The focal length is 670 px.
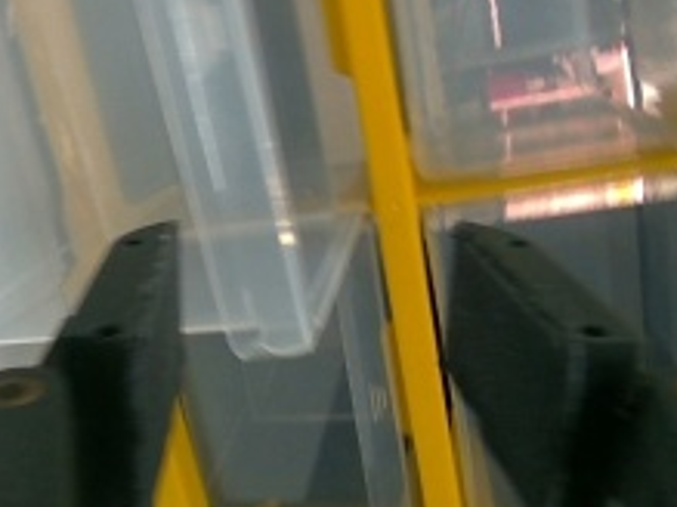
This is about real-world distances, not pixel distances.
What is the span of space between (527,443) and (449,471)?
0.480 feet

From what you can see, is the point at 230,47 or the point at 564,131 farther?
the point at 564,131

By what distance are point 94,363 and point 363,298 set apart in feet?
0.459

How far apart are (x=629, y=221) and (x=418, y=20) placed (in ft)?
0.267

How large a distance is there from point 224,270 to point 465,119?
0.107 meters

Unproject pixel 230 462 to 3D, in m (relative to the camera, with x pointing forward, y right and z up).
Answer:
(0.248, -0.041, -0.077)

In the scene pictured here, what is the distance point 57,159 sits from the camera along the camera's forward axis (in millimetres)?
208

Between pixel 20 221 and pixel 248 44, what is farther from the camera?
pixel 20 221

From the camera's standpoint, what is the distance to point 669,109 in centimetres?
18.7

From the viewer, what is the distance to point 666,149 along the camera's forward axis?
0.625 ft

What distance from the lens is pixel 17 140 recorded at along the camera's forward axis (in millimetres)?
200

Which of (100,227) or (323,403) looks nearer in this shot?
(100,227)

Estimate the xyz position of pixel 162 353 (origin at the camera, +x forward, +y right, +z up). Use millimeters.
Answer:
(84, -23, -13)

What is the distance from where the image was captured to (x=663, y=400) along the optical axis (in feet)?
0.232

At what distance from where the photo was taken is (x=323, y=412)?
0.775 feet

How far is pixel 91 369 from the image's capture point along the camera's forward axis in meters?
0.072

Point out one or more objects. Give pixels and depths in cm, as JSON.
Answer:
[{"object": "lip", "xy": [261, 282], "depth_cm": 11.6}]

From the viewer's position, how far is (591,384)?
3.03 inches
